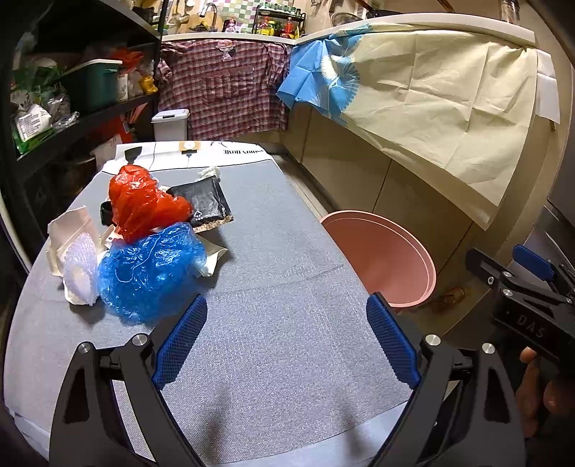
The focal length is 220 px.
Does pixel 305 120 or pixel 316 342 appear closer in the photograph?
pixel 316 342

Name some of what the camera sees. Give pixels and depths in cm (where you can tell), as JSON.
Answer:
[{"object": "crumpled blue plastic bag", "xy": [151, 269], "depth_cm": 16.3}, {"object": "pale paper bag", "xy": [72, 230]}, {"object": "grey bench", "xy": [280, 287], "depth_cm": 24.0}, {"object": "small white crumpled scrap", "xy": [208, 173]}, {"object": "red plastic bag", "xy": [143, 204], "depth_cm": 18.1}, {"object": "black foil pouch", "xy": [204, 204], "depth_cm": 25.0}]

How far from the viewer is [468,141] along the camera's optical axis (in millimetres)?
283

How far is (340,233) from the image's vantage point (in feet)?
1.574

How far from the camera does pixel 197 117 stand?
3.657ft

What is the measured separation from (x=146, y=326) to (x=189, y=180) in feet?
1.036

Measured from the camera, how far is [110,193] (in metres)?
0.170

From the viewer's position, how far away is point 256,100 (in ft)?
3.809

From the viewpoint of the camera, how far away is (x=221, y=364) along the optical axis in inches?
6.36

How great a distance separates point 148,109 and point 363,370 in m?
1.408

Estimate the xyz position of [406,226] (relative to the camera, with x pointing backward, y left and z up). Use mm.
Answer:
(-537, -320, 21)

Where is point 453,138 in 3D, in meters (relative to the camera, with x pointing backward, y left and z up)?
(-0.313, -0.325, 0.187)

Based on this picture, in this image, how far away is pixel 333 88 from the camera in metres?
0.652

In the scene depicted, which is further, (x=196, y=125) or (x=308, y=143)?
(x=196, y=125)

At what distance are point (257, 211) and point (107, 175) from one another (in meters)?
0.384

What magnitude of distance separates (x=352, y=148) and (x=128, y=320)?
31.07 inches

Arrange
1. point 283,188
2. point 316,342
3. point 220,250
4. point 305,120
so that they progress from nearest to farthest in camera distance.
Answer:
point 316,342 → point 220,250 → point 283,188 → point 305,120

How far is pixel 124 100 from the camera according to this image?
0.553m
